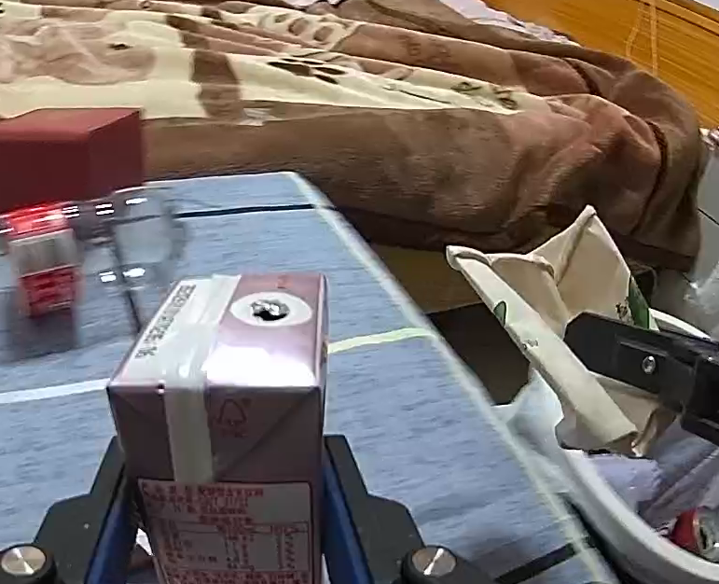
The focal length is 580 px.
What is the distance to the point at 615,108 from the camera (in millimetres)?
941

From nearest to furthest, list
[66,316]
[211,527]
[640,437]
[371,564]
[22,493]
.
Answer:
[371,564]
[211,527]
[640,437]
[22,493]
[66,316]

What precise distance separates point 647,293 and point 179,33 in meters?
1.089

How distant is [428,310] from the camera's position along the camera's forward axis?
799 millimetres

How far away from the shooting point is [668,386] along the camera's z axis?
149 millimetres

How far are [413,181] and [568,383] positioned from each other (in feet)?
1.882

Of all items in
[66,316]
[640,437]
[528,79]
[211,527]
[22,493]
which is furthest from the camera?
[528,79]

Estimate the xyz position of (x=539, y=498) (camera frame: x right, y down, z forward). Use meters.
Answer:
(0.091, 0.096, 0.256)

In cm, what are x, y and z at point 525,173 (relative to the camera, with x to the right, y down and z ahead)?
(25.3, -17.4, 82.4)

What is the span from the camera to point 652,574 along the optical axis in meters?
0.239

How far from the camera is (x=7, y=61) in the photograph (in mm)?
745

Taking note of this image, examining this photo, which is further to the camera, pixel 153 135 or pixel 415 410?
pixel 153 135

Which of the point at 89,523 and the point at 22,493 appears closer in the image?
the point at 89,523

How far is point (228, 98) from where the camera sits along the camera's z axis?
0.776 m

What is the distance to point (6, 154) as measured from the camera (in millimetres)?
309

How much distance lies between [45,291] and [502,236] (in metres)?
0.651

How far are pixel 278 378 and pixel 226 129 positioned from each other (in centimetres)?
62.2

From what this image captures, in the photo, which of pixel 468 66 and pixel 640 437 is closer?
pixel 640 437

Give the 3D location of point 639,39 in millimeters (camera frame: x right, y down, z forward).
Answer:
(818, -683, 1361)

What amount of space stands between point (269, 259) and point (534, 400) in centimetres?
18.6

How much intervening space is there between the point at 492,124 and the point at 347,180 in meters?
0.306

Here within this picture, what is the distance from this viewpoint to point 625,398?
168 mm

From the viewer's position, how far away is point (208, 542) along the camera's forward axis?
0.100 metres
